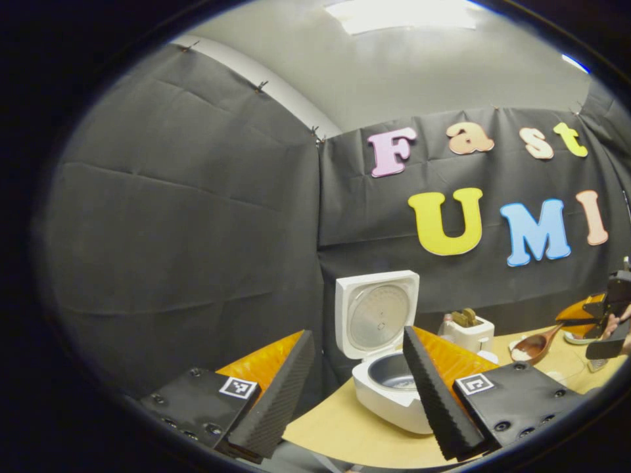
I'm trying to figure out how much farther back the spot at pixel (325, 151) is than the spot at pixel (364, 353). Any idea? Tell me briefly.
Answer:
Estimated 84.9 cm.
Can you tell me whether the rice cooker seen at (389, 387) or the toaster seen at (469, 332) is closer to the camera? Tell me briefly.
Answer:
I'd say the rice cooker.
Is the spot at pixel (488, 142) nearer to the camera than the spot at pixel (275, 353), or the other way round? Tell me briefly.
Answer:
The spot at pixel (275, 353), I think.
Tell me if the spot at pixel (229, 148) is nearer to the camera than 40 cm.
Answer:
no
Give an estimate of the distance between the toaster seen at (469, 332) and the rice cooker seen at (389, 387). Tell me briefly.
Answer:
Close to 38.4 cm.
